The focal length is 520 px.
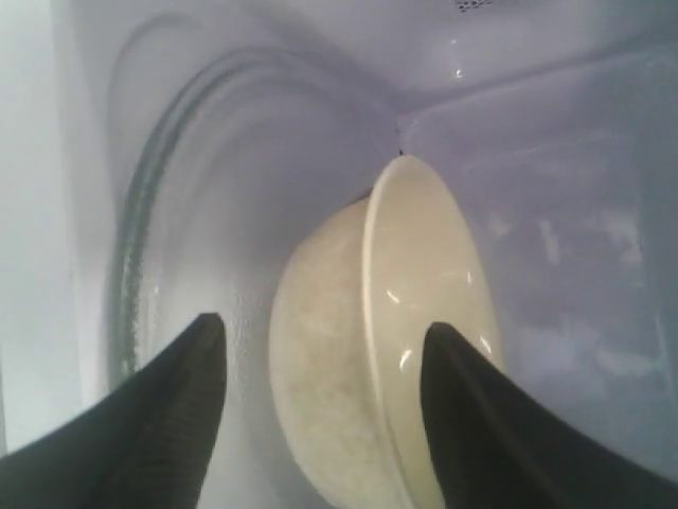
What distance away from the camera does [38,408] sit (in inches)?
5.82

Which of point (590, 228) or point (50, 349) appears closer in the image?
point (50, 349)

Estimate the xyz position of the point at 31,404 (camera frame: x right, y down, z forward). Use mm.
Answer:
(-86, 48, 148)

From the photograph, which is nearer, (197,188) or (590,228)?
(197,188)

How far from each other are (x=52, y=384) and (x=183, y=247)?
2.17 inches

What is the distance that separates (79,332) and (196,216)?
56mm

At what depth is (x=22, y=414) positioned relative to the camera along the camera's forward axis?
0.15m

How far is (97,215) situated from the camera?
152mm

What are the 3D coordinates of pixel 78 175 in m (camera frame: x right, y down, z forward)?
(-0.073, -0.016, 0.149)

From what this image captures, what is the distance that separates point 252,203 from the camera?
0.21 metres

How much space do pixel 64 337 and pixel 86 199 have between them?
0.128 ft

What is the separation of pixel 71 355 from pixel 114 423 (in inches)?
3.21

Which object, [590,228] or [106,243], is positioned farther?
[590,228]

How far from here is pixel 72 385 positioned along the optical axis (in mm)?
146

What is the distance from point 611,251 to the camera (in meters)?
0.32

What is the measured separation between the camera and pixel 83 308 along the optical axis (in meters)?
0.15

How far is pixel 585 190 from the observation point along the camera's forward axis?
0.33m
